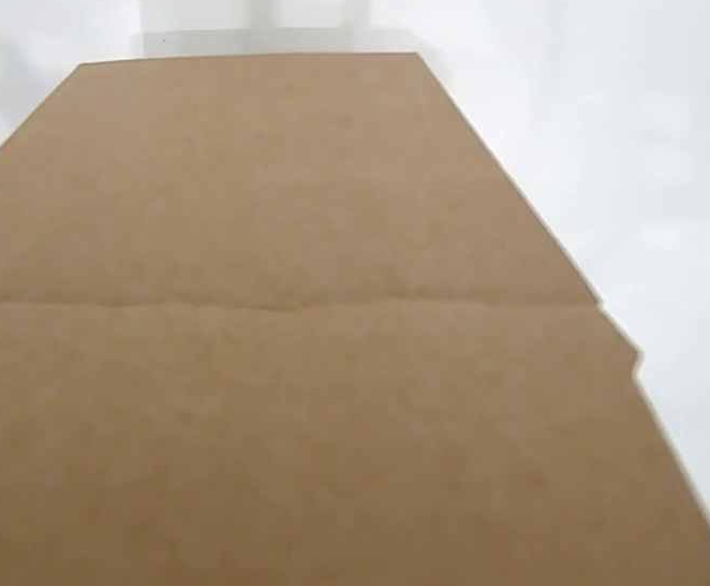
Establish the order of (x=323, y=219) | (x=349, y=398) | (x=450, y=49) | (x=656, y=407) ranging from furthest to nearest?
1. (x=656, y=407)
2. (x=450, y=49)
3. (x=323, y=219)
4. (x=349, y=398)

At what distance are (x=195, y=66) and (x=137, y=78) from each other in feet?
0.059

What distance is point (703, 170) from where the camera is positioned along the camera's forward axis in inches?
6.68

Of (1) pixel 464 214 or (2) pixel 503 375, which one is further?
(1) pixel 464 214

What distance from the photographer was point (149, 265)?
71 millimetres

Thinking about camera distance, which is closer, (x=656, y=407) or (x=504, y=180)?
(x=504, y=180)

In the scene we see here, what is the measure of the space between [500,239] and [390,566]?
2.15 inches

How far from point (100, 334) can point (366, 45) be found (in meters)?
0.112

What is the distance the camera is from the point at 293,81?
13.3 centimetres

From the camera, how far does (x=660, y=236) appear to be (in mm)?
189

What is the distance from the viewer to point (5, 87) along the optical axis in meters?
0.138

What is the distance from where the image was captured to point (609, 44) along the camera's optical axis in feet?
0.460

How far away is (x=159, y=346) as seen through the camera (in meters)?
0.060

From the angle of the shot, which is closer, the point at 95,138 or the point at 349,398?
the point at 349,398

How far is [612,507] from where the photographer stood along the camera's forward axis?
0.055 meters

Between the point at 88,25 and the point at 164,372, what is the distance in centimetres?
12.3

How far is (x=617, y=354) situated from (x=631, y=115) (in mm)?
113

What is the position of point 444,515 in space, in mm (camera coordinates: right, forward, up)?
(7, 50, -19)

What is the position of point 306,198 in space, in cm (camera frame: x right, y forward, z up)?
(-0.9, 8.9, 1.6)

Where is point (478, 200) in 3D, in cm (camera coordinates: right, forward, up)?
(2.2, 9.7, 1.7)

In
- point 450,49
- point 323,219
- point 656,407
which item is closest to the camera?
point 323,219

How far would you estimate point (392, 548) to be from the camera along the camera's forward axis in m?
0.048

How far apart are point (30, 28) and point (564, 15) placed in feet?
0.496
